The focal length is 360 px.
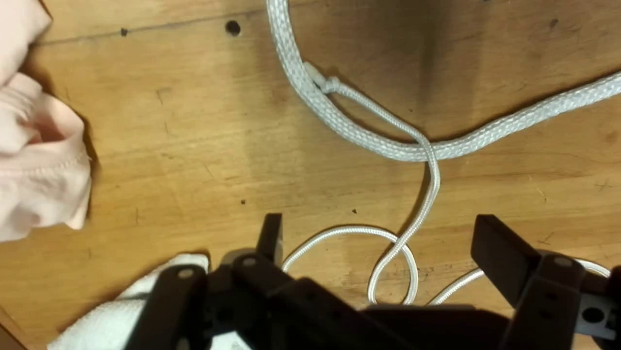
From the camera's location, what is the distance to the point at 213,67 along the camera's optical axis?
0.788ft

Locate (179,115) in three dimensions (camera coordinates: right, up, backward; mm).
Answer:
(-96, 44, -257)

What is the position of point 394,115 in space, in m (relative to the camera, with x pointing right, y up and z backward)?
(0.060, 0.045, -0.258)

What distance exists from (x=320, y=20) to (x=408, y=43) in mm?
59

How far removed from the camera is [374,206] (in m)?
0.298

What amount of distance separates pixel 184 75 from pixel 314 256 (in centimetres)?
18.7

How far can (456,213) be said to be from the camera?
0.990ft

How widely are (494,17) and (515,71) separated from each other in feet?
0.134

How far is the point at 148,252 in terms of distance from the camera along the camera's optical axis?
321mm

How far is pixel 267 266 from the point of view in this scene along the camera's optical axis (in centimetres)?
11.2

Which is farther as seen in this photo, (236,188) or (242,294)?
(236,188)

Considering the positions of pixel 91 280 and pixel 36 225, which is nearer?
pixel 36 225

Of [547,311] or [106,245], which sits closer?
[547,311]

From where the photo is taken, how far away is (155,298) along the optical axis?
96mm

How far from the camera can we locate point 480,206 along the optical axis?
0.298 metres

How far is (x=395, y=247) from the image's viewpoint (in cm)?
30.8

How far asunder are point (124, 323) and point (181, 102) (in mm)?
208
